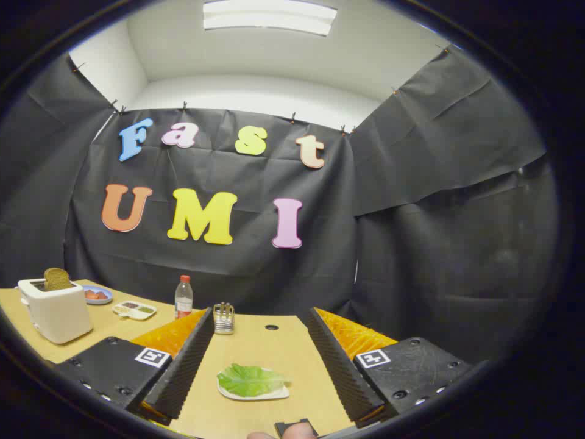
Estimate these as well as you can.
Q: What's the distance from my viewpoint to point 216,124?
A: Estimated at 1081 millimeters.
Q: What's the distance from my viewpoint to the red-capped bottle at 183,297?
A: Estimated at 530 millimeters.
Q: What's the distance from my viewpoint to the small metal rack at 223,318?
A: Estimated at 564 millimeters.
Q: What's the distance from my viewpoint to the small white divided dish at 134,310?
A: Estimated at 491 millimeters.
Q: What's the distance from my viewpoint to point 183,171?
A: Estimated at 966 millimeters.
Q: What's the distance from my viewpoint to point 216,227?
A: Estimated at 972 millimeters.
